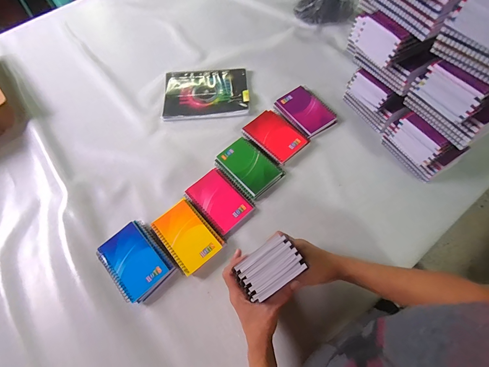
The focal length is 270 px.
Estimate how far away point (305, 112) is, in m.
0.65
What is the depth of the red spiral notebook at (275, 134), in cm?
62.2
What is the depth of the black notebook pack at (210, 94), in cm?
70.2
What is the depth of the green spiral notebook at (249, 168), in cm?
59.4
